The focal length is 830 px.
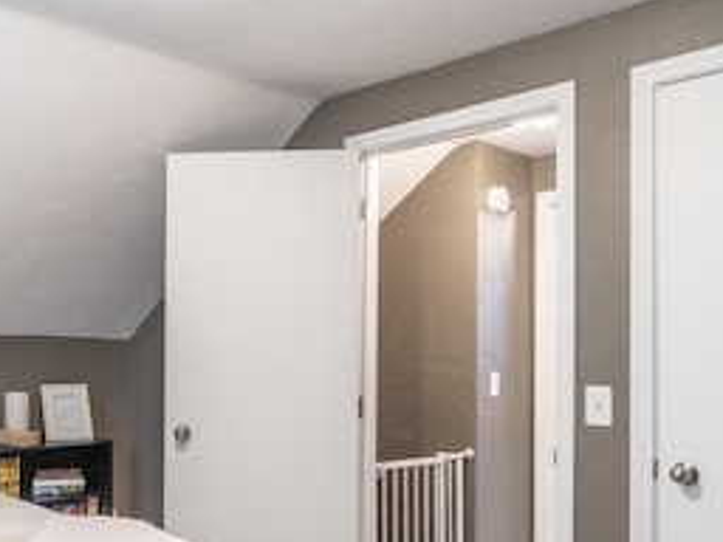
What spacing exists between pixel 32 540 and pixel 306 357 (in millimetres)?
1491

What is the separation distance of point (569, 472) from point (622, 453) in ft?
0.56

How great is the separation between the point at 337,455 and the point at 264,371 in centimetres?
43

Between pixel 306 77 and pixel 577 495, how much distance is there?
1.74 metres

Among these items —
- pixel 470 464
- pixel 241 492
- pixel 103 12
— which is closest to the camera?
pixel 103 12

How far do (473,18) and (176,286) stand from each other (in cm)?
140

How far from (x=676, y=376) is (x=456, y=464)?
5.66ft

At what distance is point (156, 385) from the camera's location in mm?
4104

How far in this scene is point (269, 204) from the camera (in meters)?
3.29

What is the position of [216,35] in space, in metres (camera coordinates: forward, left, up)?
(2.76, 0.49, 0.77)

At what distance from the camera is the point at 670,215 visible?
2.64 meters

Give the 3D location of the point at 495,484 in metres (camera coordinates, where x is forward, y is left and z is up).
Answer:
(4.37, -0.63, -1.08)

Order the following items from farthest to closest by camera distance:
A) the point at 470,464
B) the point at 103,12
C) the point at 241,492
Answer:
the point at 470,464 → the point at 241,492 → the point at 103,12

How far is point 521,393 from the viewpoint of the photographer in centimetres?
462

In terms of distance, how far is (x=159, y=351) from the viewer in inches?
163

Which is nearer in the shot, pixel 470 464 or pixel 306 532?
pixel 306 532

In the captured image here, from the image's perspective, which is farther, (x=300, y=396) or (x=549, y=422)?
(x=549, y=422)

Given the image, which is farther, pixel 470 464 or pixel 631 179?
pixel 470 464

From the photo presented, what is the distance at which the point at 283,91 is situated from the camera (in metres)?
3.40

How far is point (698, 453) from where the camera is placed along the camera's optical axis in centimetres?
255

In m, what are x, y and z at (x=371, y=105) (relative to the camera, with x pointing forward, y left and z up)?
(3.40, -0.01, 0.63)

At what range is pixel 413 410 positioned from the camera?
4.18 meters

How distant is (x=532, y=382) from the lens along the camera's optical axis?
4.72m
